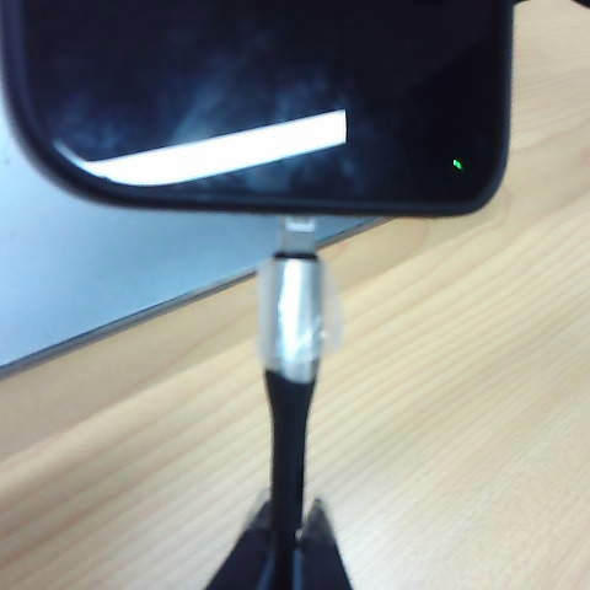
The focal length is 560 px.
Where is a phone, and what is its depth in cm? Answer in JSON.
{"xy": [298, 107], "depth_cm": 7.7}
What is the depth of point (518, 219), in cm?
28.5
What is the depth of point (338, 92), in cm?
8.0
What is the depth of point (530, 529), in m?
0.215
